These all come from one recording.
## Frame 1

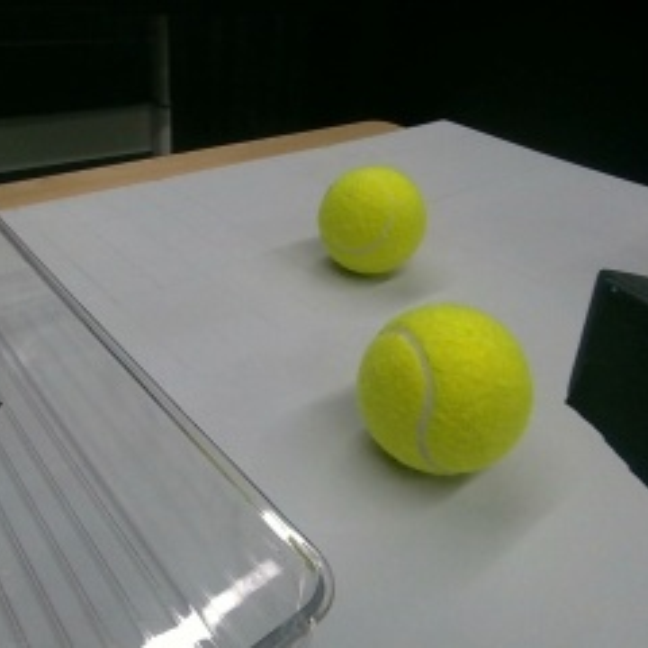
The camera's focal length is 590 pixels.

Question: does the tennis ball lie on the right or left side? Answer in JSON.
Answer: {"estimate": "right"}

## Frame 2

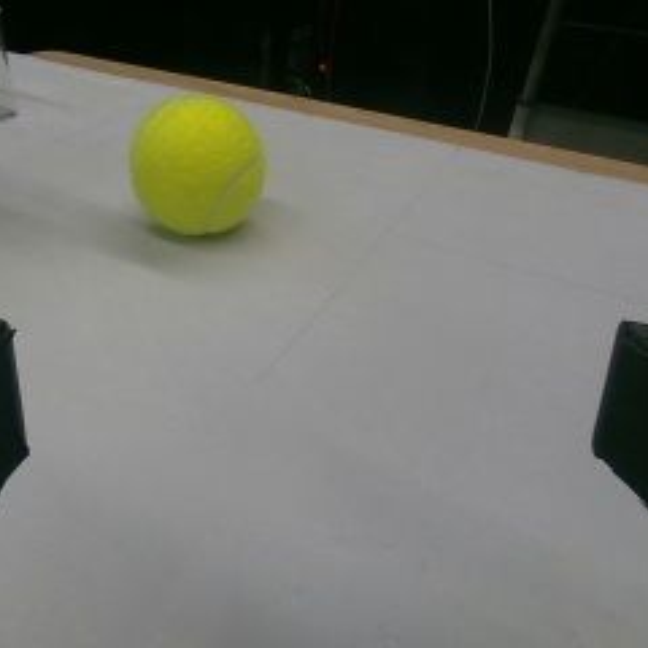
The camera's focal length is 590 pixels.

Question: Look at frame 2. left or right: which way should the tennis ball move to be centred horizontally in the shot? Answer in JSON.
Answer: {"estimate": "right"}

